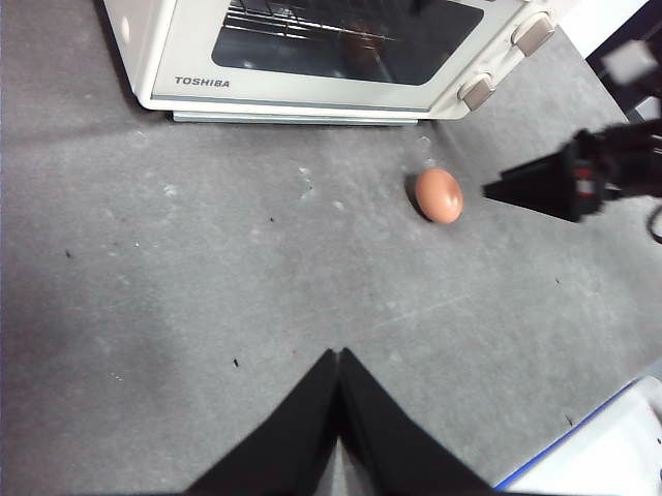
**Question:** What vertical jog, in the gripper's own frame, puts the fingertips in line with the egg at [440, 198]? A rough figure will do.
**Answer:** Go 4 centimetres down.

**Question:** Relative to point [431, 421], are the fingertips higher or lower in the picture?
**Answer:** The fingertips are higher in the picture.

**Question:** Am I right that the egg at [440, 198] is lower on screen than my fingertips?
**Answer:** No.

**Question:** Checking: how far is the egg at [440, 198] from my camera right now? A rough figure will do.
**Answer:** I'd estimate 46 centimetres.

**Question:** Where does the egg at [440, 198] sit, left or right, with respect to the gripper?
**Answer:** My answer: right.

